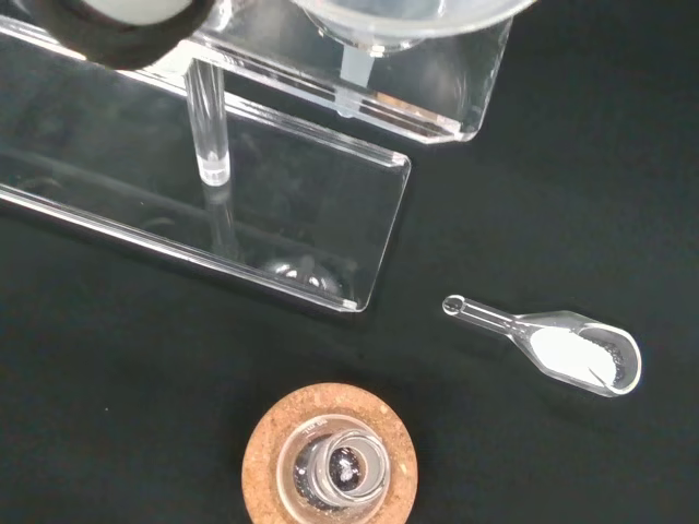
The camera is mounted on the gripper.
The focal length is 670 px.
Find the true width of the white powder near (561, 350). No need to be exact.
0.02 meters
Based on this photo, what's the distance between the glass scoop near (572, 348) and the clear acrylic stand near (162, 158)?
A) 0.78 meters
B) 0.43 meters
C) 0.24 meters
C
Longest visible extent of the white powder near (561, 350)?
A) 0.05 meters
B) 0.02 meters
A
